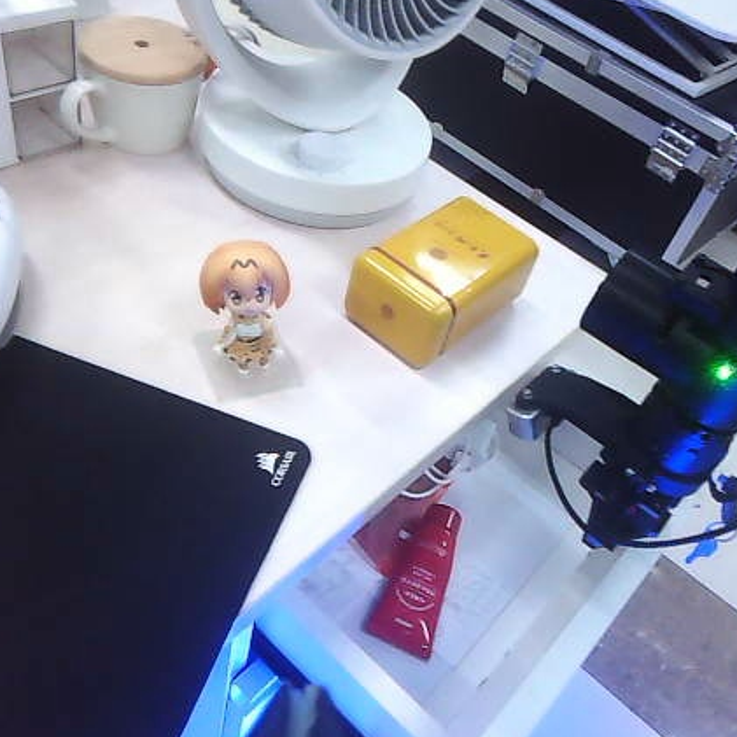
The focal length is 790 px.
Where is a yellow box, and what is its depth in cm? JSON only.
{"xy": [424, 286], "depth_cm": 55.6}
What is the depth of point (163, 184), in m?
0.672
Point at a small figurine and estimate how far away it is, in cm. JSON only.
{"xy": [245, 280], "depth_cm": 48.1}
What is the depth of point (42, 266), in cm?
58.0
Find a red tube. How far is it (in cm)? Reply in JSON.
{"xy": [405, 615], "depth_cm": 61.6}
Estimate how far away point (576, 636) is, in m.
0.645
